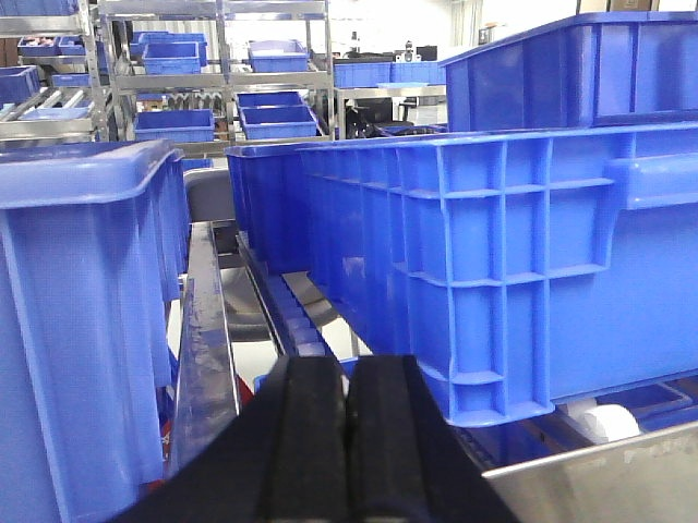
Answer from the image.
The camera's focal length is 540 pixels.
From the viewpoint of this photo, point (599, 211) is 0.292 meters away.
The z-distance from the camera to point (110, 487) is 0.237 meters.
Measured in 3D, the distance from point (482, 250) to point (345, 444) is 0.215 meters.
